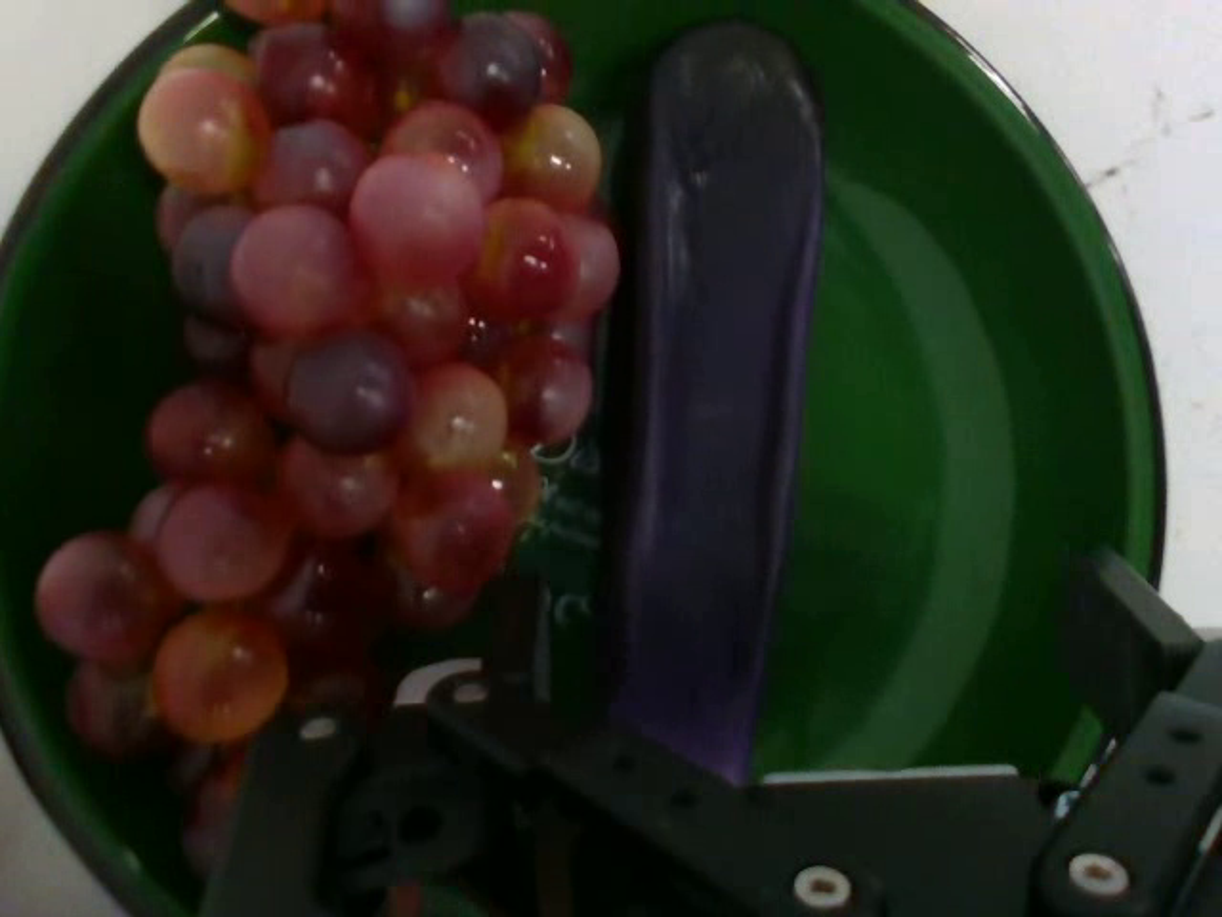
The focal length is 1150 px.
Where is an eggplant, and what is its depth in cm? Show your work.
Location: (713, 384)
Edges: (612, 390), (802, 410)
Size in pixels = √((802 - 612)² + (410 - 390)²) = 191 px
Physical size ≈ 3.7 cm
Depth = focal length · physical size / size in pixels = 1150 · 3.7 / 191 = 22.3 cm
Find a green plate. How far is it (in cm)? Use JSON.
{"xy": [993, 478], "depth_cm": 24.1}
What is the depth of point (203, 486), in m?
0.190
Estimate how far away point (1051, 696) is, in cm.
21.7
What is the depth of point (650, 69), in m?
0.232
